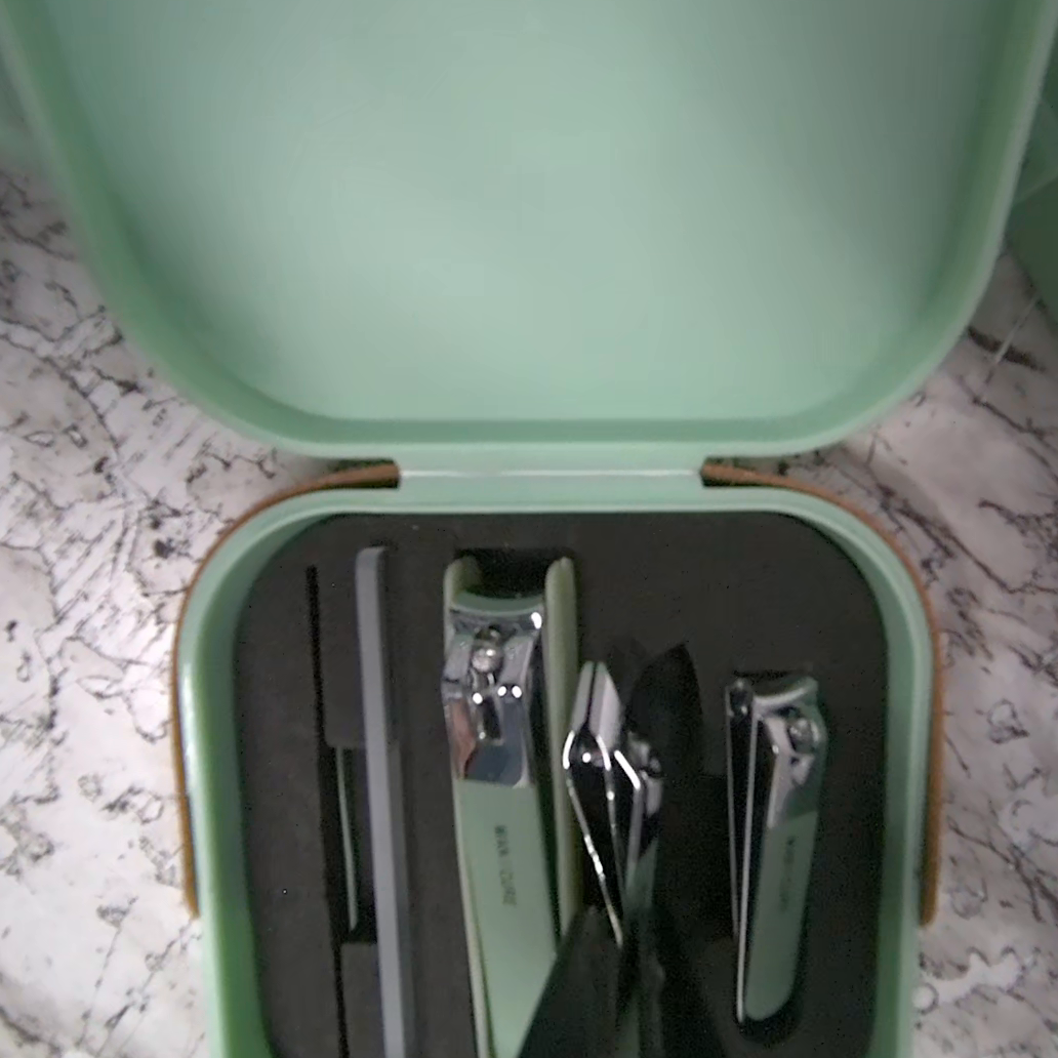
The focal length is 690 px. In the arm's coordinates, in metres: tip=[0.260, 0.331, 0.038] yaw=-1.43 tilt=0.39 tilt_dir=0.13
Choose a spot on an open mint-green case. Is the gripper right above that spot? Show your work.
Open mint-green case: pixel (905, 818)
Where the gripper would land: (629, 960)
Offset right in the image ≈ 0.041 m
Offset up in the image ≈ 0.016 m
Image right, in the arm's axes = (cos(yaw), sin(yaw)) = (cos(-1.43), sin(-1.43)) = (0.140, -0.990)
Image up, in the arm's axes = (-sin(yaw), cos(yaw)) = (0.990, 0.140)
Move = offset right × image right + offset up × image up = 0.041 × (0.140, -0.990) + 0.016 × (0.990, 0.140) = (0.022, -0.038) m
Target = tip + move = (0.260, 0.331) + (0.022, -0.038) = (0.282, 0.293) m
Length of the move = √(0.022² + (-0.038)²) = 0.044 m
Lined up (within 0.02 m)? 0.044 ≥ 0.02, so no
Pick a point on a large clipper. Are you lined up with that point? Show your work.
Large clipper: pixel (503, 799)
Where the gripper would land: (629, 960)
Offset right in the image ≈ -0.019 m
Offset up in the image ≈ 0.018 m
Image right, in the arm's axes = (cos(yaw), sin(yaw)) = (cos(-1.43), sin(-1.43)) = (0.140, -0.990)
Image up, in the arm's axes = (-sin(yaw), cos(yaw)) = (0.990, 0.140)
Move = offset right × image right + offset up × image up = -0.019 × (0.140, -0.990) + 0.018 × (0.990, 0.140) = (0.015, 0.021) m
Target = tip + move = (0.260, 0.331) + (0.015, 0.021) = (0.275, 0.352) m
Length of the move = √(0.015² + 0.021²) = 0.026 m
Lined up (within 0.02 m)? 0.026 ≥ 0.02, so no
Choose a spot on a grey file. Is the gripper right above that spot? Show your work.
Grey file: pixel (384, 818)
Where the gripper would land: (629, 960)
Offset right in the image ≈ -0.037 m
Offset up in the image ≈ 0.013 m
Image right, in the arm's axes = (cos(yaw), sin(yaw)) = (cos(-1.43), sin(-1.43)) = (0.140, -0.990)
Image up, in the arm's axes = (-sin(yaw), cos(yaw)) = (0.990, 0.140)
Move = offset right × image right + offset up × image up = -0.037 × (0.140, -0.990) + 0.013 × (0.990, 0.140) = (0.008, 0.038) m
Target = tip + move = (0.260, 0.331) + (0.008, 0.038) = (0.268, 0.369) m
Length of the move = √(0.008² + 0.038²) = 0.039 m
Lined up (within 0.02 m)? 0.039 ≥ 0.02, so no
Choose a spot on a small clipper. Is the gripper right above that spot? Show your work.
Small clipper: pixel (771, 818)
Where the gripper would land: (629, 960)
Offset right in the image ≈ 0.021 m
Offset up in the image ≈ 0.017 m
Image right, in the arm's axes = (cos(yaw), sin(yaw)) = (cos(-1.43), sin(-1.43)) = (0.140, -0.990)
Image up, in the arm's axes = (-sin(yaw), cos(yaw)) = (0.990, 0.140)
Move = offset right × image right + offset up × image up = 0.021 × (0.140, -0.990) + 0.017 × (0.990, 0.140) = (0.020, -0.018) m
Target = tip + move = (0.260, 0.331) + (0.020, -0.018) = (0.280, 0.313) m
Length of the move = √(0.020² + (-0.018)²) = 0.027 m
Lined up (within 0.02 m)? 0.027 ≥ 0.02, so no
